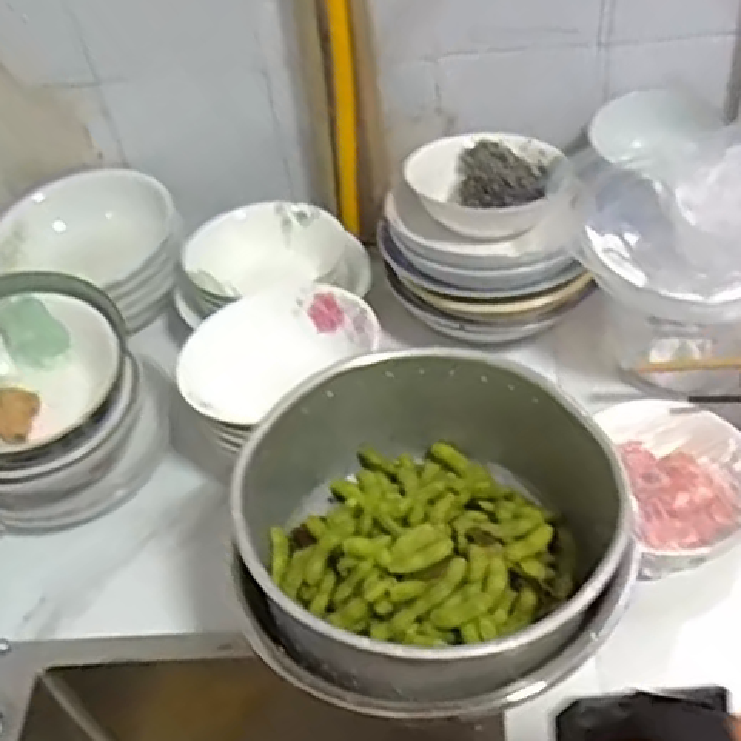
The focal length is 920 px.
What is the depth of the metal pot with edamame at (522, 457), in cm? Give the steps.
Opposite edges: (230, 523), (633, 523)
True size ≈ 25.3 cm
Size in pixels = 633 - 230 = 403 px
Distance = focal length * true size / size in pixels = 920 * 25.3 / 403 = 57.8 cm
